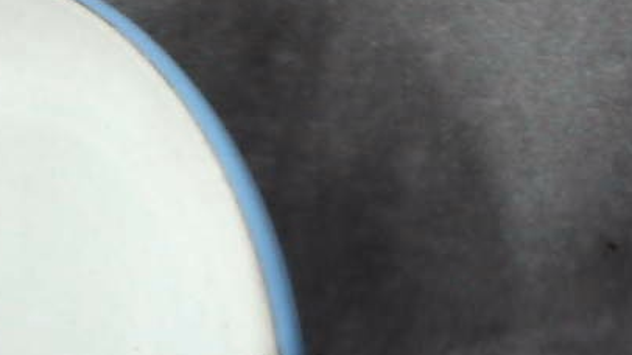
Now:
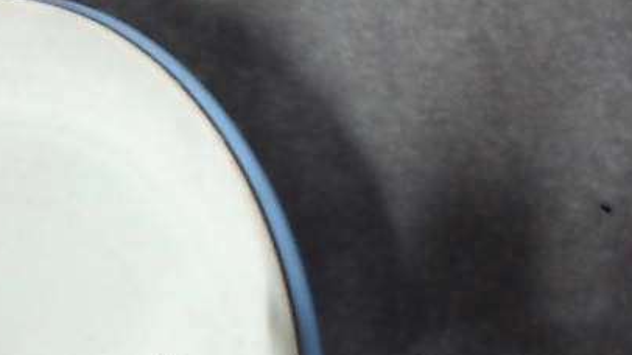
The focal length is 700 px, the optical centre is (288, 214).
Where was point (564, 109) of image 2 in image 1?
[579, 166]
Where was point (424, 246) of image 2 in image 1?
[462, 273]
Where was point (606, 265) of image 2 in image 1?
[611, 292]
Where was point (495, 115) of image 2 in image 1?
[523, 169]
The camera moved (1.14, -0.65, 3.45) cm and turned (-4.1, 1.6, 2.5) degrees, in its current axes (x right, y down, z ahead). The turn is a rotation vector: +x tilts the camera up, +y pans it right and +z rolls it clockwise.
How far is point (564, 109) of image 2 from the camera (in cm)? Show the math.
Match in image 1: (579, 166)
Lens distortion: small
With the camera's turn undone = (579, 166) rotated by (4.1, -1.6, -2.5) degrees = (555, 104)
Disparity in x = 555 - 564 = -9 px, too small to triangulate
Depth ≈ 14.0 cm
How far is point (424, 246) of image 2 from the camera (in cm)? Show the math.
Match in image 1: (462, 273)
Lens distortion: small
With the camera's turn undone = (462, 273) rotated by (4.1, -1.6, -2.5) degrees = (442, 215)
Disparity in y = 215 - 246 = -31 px
Pixels from centre = 215 - 214 = 1 px
Depth = (focal length * move down - pixels from centre * move ahead) / disparity = (700 * (-0.65) - 1 * 3.45) / (-31) = (-455 - 3.45) / (-31) = -458.45 / (-31) = 14.8 cm
